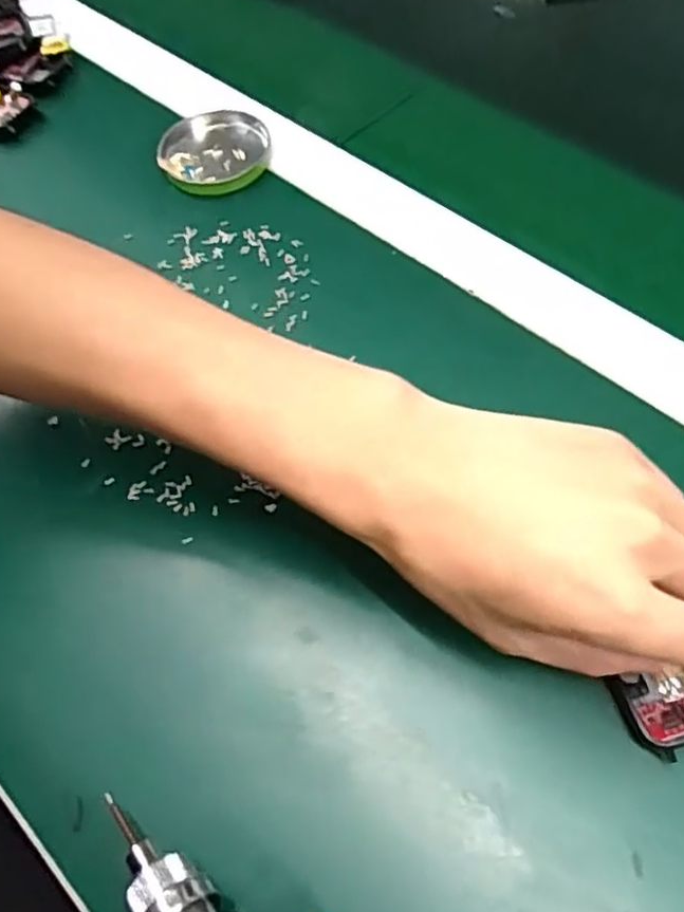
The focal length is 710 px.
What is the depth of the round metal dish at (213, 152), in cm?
41.8
